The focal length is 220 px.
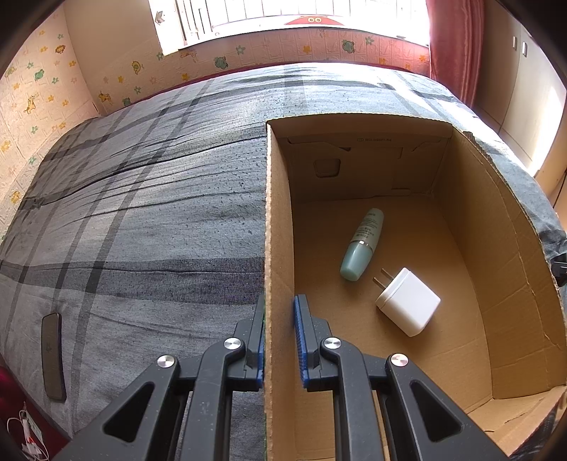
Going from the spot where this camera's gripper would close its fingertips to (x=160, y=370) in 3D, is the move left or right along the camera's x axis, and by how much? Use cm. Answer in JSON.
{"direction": "left", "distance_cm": 4.2}

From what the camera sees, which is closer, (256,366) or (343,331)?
(256,366)

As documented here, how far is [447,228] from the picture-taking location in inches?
8.47

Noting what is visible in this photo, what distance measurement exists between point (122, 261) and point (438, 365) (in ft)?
1.313

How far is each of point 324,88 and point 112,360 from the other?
2.374ft

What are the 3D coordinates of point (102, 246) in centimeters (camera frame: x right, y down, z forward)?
(-28.8, 0.1, 27.0)

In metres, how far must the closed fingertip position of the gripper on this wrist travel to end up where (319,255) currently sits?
0.105

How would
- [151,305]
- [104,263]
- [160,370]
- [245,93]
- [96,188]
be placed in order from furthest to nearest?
[245,93]
[96,188]
[104,263]
[151,305]
[160,370]

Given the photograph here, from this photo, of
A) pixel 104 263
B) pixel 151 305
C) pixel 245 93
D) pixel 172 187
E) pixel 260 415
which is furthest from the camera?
pixel 245 93

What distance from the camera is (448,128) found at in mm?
163

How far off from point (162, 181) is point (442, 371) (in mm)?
479

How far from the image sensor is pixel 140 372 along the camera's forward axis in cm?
16.7

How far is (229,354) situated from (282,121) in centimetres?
19.2

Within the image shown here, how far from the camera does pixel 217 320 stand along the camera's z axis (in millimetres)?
197

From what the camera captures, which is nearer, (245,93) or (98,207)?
(98,207)

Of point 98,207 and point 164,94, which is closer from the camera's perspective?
point 98,207

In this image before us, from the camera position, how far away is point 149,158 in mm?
398

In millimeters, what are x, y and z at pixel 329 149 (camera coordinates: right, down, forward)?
(51, -100, 207)

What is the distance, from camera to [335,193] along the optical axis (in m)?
0.253

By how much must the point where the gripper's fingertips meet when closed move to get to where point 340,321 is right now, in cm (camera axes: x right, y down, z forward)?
(5.5, 3.4, 5.4)

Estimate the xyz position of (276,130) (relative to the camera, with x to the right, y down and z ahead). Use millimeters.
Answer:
(-3, -110, 189)

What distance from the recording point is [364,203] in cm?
25.5

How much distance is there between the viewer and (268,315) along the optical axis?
0.088 meters

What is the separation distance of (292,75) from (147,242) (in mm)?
658

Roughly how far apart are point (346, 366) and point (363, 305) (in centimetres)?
13.5

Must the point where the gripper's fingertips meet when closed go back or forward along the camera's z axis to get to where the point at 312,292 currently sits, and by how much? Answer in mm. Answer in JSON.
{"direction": "forward", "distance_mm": 72}

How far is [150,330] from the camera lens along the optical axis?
19.4cm
